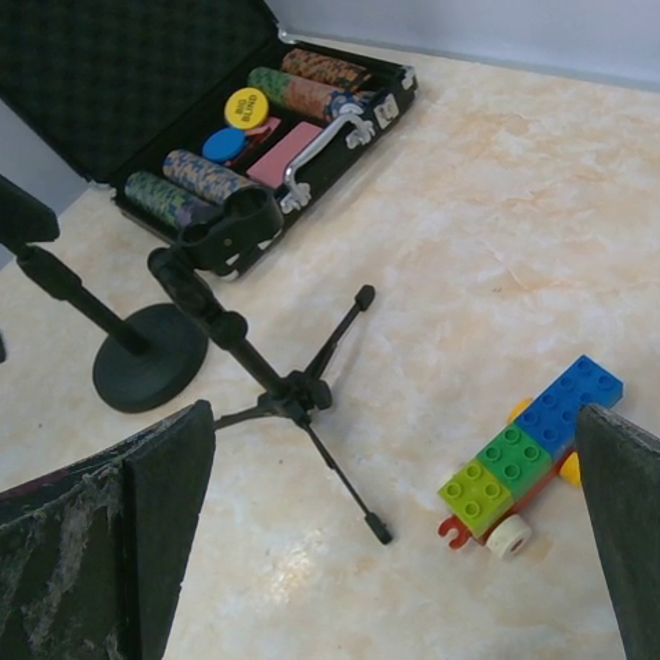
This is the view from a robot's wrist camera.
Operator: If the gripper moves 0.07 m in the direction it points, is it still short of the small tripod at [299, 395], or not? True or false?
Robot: True.
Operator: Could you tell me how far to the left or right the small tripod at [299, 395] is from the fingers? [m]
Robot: Left by 0.076 m.
